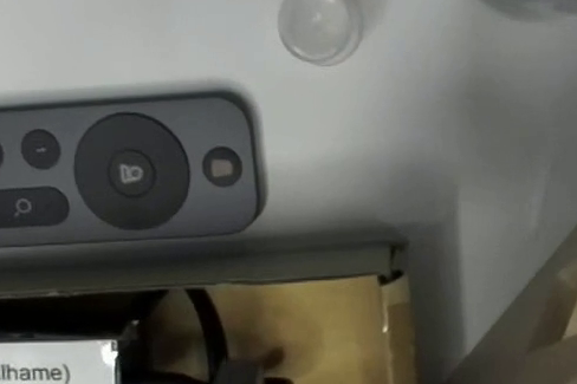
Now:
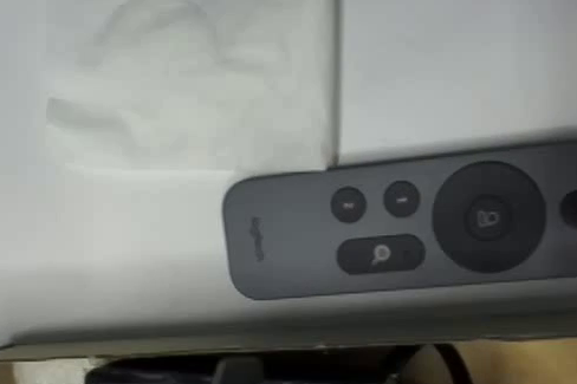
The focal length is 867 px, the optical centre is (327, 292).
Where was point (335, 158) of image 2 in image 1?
out of view
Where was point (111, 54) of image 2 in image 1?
out of view
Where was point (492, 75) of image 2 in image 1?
[131, 19]
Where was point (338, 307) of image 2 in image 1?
out of view
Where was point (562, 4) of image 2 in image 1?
out of view
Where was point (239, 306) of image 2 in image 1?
out of view
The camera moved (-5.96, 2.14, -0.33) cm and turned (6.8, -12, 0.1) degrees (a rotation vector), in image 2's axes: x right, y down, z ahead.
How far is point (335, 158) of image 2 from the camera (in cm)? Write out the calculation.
Match in image 1: out of view, so can't triangulate
Estimated depth ~ 31.8 cm
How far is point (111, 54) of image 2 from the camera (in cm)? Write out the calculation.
Match in image 1: out of view, so can't triangulate
Estimated depth ~ 33.2 cm
